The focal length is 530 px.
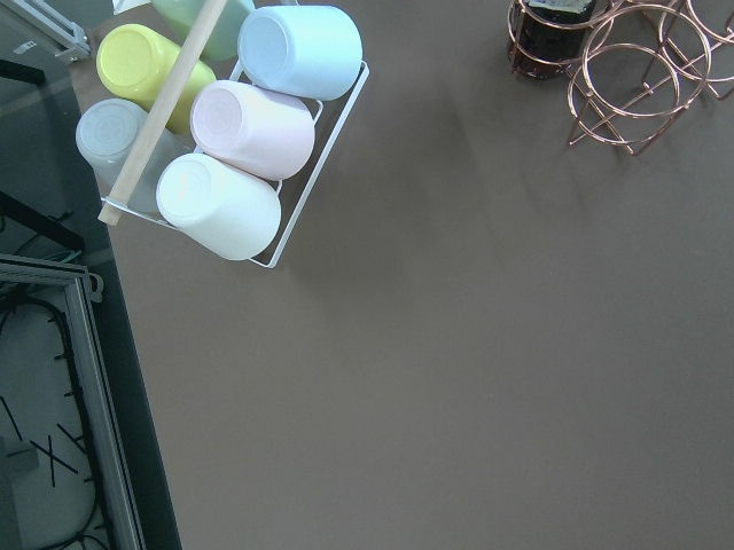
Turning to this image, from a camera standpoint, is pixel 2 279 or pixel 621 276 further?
pixel 2 279

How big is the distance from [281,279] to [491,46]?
0.311 meters

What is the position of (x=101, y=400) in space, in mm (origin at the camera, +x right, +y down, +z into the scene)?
(-674, 311, 1350)

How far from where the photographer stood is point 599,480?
18.76 inches

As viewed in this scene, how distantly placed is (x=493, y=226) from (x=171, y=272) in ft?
1.108

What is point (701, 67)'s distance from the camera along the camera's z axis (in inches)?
19.23

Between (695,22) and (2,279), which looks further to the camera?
(2,279)

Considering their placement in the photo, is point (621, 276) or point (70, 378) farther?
point (70, 378)

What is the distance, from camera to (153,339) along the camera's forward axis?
22.32 inches

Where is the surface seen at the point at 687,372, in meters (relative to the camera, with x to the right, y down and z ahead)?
(0.283, 0.084, 0.470)

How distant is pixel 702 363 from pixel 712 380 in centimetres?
1.7

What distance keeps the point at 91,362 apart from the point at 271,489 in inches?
40.54

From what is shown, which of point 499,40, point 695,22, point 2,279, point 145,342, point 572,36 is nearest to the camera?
point 695,22

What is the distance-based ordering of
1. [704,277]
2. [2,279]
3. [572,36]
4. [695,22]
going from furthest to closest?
[2,279] → [704,277] → [572,36] → [695,22]

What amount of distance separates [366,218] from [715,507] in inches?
15.91

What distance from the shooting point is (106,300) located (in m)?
1.503

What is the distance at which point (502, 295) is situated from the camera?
0.505m

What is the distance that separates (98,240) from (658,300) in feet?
4.865

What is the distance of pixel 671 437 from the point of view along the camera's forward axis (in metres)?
0.468

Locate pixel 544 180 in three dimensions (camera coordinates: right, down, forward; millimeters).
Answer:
(167, -93, 506)

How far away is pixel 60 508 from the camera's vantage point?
1.351 metres

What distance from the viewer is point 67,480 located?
4.437ft

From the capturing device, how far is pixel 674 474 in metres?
0.465
